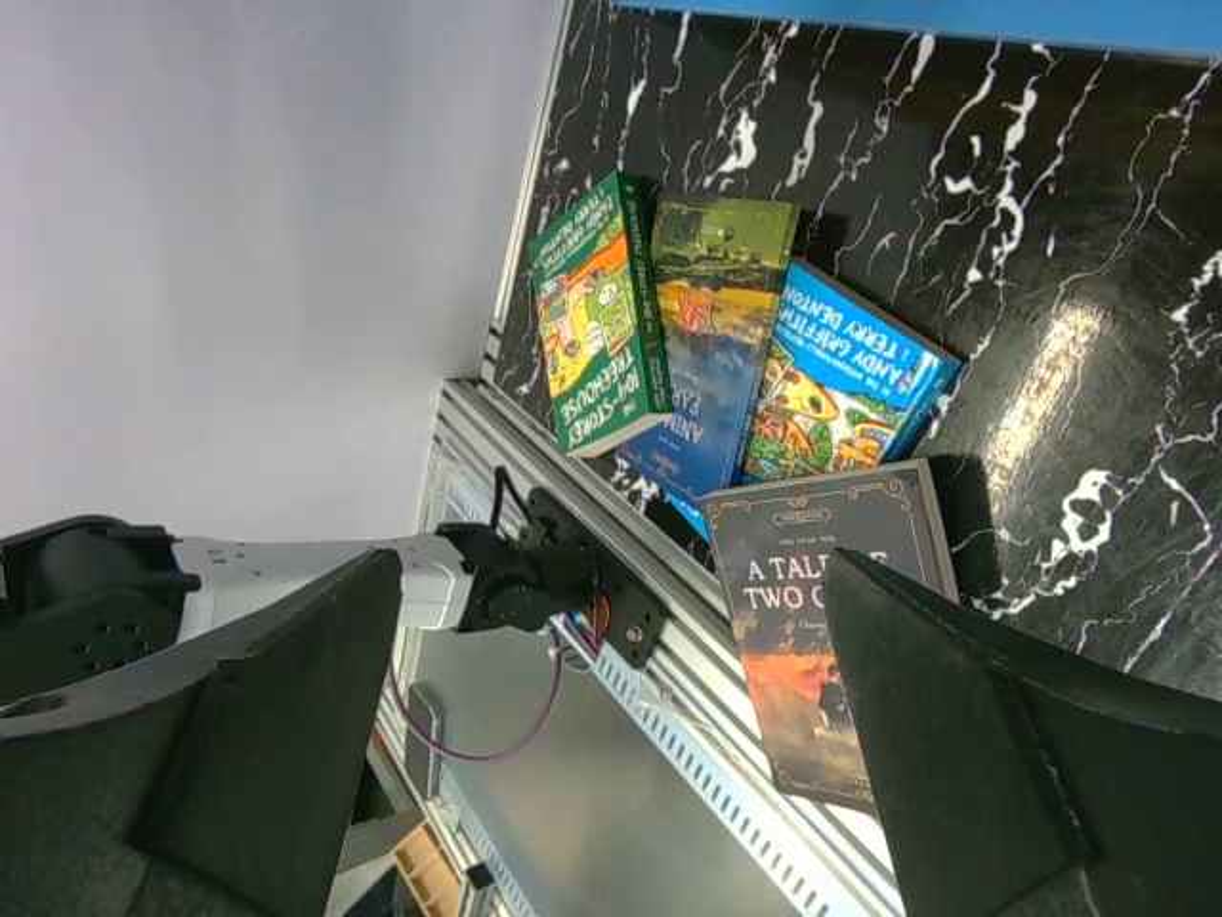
> In this image, would the dark book at <778, 533> be right or left of the green book at <592, 268>?
right
> Which way does the blue book at <850, 390> need to move, left or right, to be horizontally centred in the photo?
left
